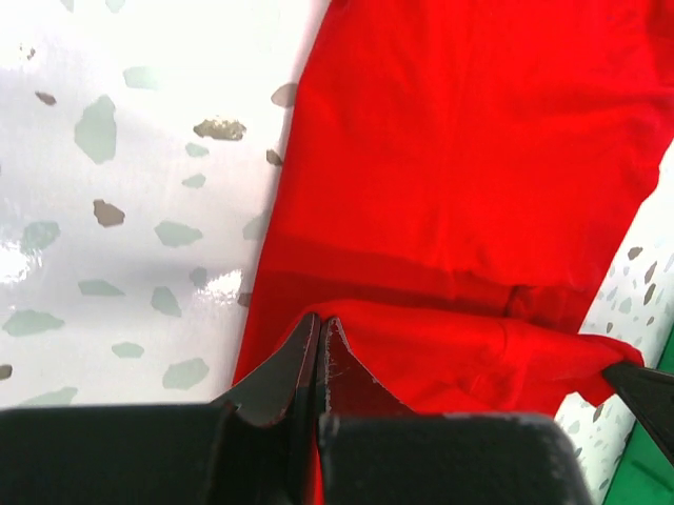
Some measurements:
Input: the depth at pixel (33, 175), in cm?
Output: 13.4 cm or so.
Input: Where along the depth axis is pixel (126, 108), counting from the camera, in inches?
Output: About 5.5 in.
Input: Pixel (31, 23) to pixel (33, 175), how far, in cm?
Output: Looks like 4.5 cm.
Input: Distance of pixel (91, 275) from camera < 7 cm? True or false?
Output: false
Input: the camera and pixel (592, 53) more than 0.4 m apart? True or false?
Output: false
